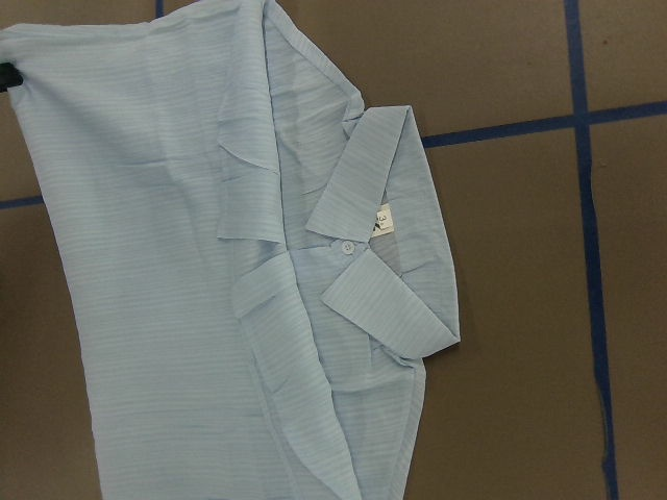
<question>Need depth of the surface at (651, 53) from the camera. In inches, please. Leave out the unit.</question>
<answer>13.9</answer>
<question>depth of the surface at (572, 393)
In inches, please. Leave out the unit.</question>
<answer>14.1</answer>
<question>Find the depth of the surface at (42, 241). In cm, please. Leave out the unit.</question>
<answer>55.4</answer>
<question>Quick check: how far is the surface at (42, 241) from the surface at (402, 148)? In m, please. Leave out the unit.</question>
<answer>0.427</answer>
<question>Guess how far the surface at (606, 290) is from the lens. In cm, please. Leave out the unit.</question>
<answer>35.4</answer>
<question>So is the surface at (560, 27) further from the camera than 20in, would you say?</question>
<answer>No.</answer>
